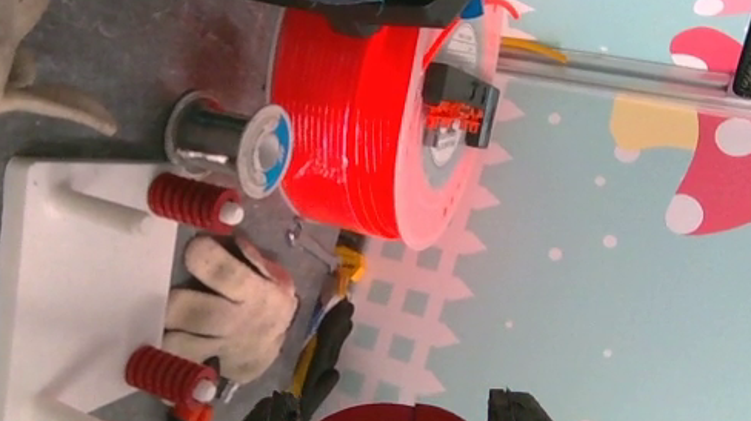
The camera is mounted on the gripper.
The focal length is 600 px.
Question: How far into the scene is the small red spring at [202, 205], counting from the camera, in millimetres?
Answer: about 366 mm

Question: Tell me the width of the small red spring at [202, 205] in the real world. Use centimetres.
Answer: about 2.8 cm

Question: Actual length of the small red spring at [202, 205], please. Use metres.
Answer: about 0.062 m

